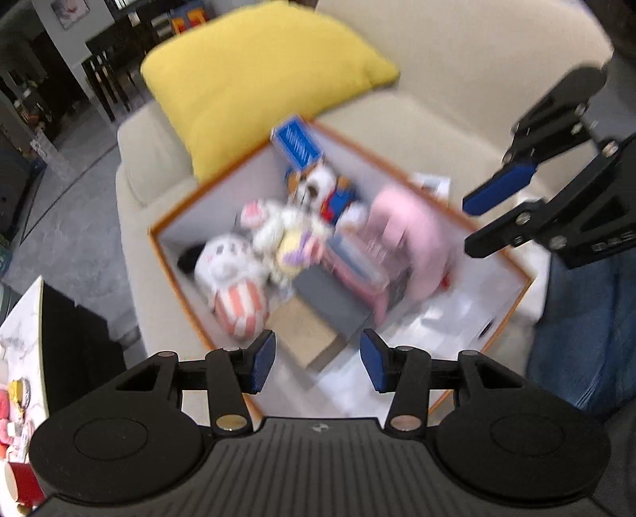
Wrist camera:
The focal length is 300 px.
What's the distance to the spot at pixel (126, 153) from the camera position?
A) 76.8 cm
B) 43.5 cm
B)
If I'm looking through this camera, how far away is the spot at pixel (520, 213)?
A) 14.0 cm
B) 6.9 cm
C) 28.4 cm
A)
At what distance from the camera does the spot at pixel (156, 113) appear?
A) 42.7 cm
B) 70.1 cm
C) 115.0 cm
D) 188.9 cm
A)
